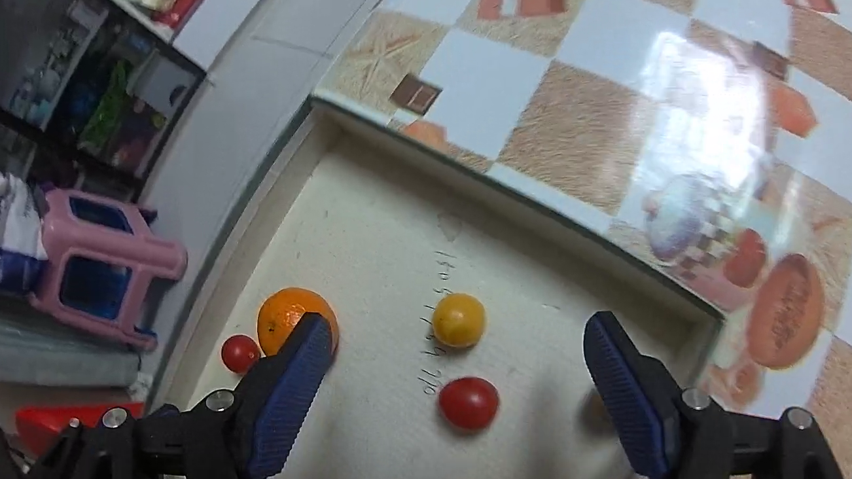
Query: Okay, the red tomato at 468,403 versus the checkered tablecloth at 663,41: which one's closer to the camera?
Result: The red tomato is closer.
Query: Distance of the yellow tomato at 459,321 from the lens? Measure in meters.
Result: Its depth is about 0.149 m.
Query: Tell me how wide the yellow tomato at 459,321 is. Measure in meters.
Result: I'd put it at 0.022 m.
